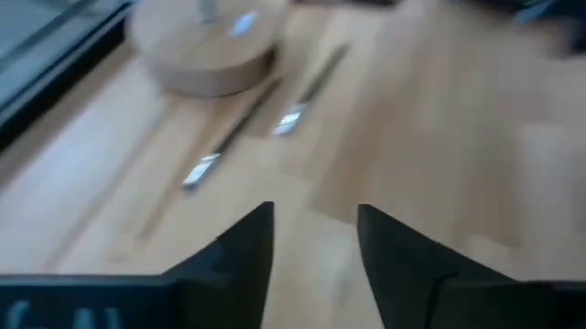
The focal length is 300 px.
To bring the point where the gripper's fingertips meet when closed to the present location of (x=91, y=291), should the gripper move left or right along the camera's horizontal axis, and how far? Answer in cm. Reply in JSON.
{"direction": "left", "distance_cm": 3.4}

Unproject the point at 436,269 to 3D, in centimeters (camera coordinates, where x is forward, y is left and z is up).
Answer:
(6.2, -2.9, -2.1)

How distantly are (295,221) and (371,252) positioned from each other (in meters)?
0.134

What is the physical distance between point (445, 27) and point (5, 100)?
0.457 metres

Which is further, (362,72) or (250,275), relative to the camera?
(362,72)

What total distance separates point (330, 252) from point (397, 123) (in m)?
0.142

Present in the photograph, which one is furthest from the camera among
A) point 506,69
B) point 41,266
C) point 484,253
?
point 506,69

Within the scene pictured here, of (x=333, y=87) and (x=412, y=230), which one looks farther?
(x=333, y=87)

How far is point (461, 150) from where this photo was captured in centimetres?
27.1

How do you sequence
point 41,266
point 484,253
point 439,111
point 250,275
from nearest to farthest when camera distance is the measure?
point 250,275, point 41,266, point 484,253, point 439,111

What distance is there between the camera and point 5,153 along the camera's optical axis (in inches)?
8.95

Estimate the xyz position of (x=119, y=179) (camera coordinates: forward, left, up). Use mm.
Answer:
(226, 135, -10)

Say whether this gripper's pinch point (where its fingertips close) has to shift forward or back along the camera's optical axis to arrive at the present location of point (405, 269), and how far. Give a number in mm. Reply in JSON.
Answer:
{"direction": "back", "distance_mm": 38}

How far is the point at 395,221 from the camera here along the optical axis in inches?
3.52

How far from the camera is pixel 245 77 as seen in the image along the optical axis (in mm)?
270

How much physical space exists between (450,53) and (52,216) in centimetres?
41.3

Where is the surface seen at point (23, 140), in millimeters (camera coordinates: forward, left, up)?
(234, 218, 21)

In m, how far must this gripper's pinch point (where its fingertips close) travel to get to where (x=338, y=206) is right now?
0.125

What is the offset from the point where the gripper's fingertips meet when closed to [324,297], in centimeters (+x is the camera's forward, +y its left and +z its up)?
(8.8, -0.9, -6.8)

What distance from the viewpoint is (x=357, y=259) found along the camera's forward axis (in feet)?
0.696

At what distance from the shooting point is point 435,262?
0.212 feet

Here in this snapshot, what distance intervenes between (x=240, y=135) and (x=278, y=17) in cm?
13.1

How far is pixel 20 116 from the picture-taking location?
23.3 centimetres

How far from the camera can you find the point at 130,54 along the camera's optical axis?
29.2cm

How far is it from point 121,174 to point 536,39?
1.614 feet

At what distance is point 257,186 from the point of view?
0.768 feet

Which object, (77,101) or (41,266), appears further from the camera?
(77,101)
